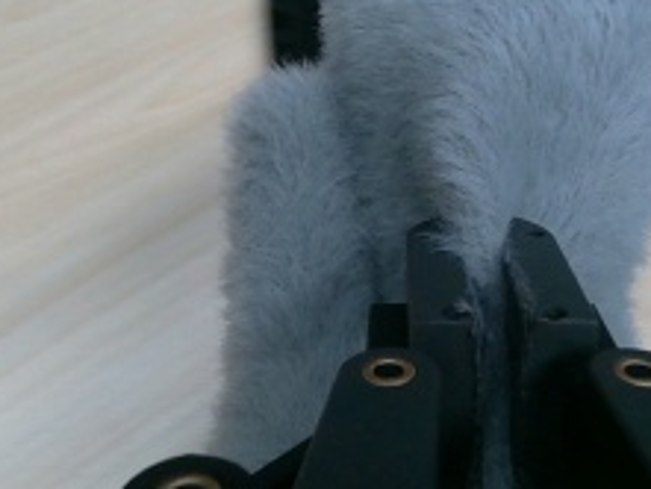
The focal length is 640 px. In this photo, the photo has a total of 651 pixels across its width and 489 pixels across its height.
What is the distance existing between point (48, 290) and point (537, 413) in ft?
0.605

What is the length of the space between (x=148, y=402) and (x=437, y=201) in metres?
0.135

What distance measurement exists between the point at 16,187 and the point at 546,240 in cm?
20.0

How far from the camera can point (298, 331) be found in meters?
0.137

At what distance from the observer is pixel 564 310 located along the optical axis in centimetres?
7.8

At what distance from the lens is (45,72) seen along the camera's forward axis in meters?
0.262

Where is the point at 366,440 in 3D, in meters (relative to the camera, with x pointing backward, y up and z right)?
(-0.062, -0.019, 0.004)

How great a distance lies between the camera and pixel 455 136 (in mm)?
106

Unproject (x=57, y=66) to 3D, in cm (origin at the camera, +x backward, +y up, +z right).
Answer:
(-26.3, 6.9, -10.2)

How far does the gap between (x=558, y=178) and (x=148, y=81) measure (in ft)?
0.625

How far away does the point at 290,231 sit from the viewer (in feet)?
0.457

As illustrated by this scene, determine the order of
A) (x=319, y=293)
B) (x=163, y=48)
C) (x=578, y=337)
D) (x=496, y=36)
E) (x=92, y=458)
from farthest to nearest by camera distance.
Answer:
1. (x=163, y=48)
2. (x=92, y=458)
3. (x=319, y=293)
4. (x=496, y=36)
5. (x=578, y=337)

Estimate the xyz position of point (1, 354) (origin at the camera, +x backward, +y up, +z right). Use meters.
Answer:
(-0.213, -0.034, -0.098)

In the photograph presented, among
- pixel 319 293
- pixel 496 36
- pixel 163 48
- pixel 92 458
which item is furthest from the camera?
pixel 163 48

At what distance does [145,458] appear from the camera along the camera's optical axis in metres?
0.200

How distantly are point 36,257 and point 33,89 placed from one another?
0.071 m

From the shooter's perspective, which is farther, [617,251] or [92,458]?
[92,458]

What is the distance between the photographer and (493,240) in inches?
4.06

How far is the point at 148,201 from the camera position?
23.8 centimetres

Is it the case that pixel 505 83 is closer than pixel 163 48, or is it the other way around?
pixel 505 83

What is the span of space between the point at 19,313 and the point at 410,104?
0.525 ft

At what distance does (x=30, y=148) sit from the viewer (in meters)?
0.246

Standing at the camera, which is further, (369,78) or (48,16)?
(48,16)
